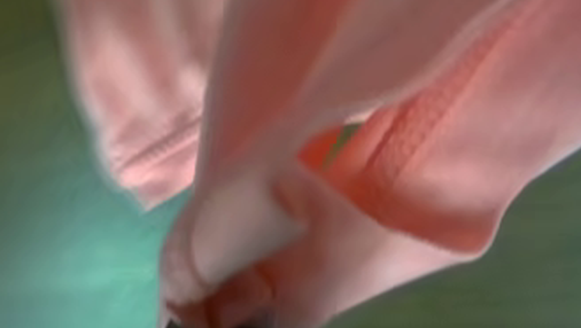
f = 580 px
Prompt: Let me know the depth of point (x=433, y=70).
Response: 18.7 centimetres from the camera.

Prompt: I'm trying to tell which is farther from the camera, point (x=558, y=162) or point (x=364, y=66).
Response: Point (x=558, y=162) is further.

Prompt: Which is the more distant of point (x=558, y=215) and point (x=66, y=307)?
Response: It's point (x=66, y=307).

